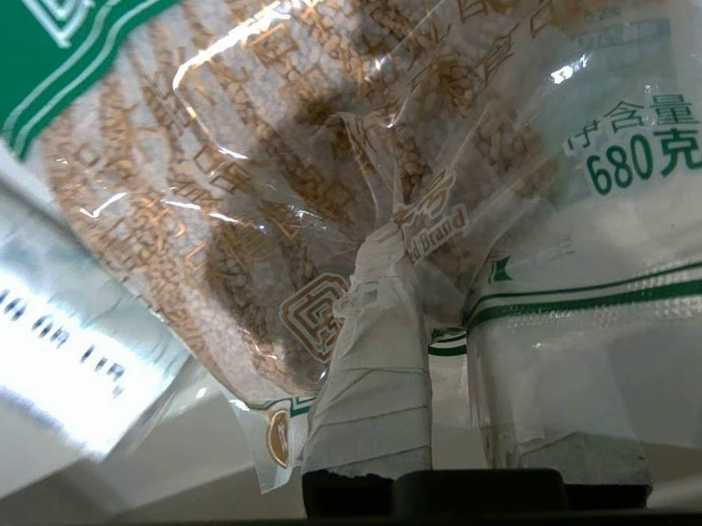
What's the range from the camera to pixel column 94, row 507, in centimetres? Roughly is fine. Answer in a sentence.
From the viewpoint of this photo, pixel column 94, row 507 is 77 centimetres away.
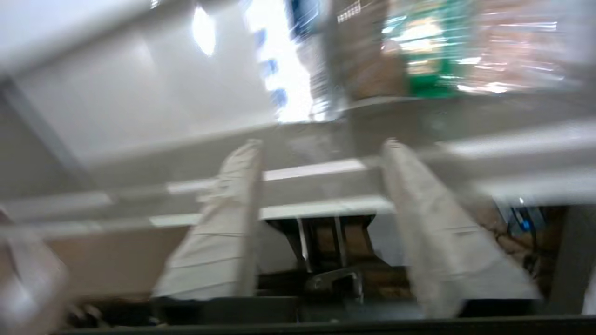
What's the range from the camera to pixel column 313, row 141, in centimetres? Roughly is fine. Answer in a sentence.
From the viewpoint of this photo, pixel column 313, row 141 is 42 centimetres away.
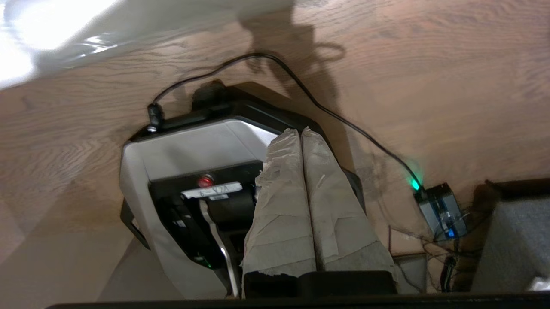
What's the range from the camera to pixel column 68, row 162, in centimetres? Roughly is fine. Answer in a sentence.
From the viewpoint of this photo, pixel column 68, row 162 is 89 centimetres away.
